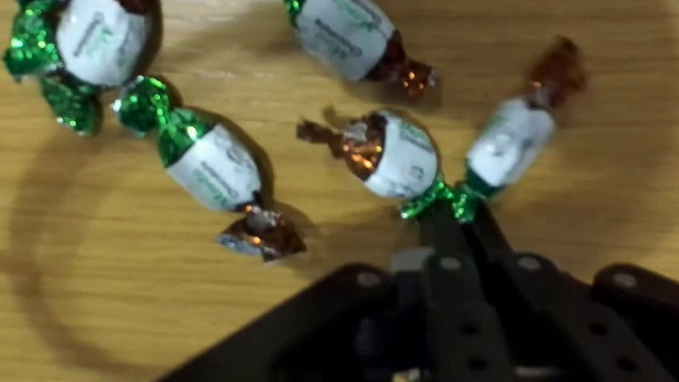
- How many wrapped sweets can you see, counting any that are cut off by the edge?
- Five sweets
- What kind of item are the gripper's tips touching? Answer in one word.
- Candy
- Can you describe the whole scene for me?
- Several wrapped candies with white labels and shiny green and brown twisted ends are scattered on a light wood-grain surface. A black gripper reaches in from the bottom, with its tips at the green ends of two of the candies. The image is a little blurry.
- How far does the candy seen at (510, 141) sit from the spot at pixel (73, 350)?
- 15.4 cm
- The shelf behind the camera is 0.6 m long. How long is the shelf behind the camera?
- The shelf behind the camera is 0.6 m long.
- Could you figure out which of the candy seen at (510, 141) and the spot at pixel (306, 201) is farther away?
- The spot at pixel (306, 201)
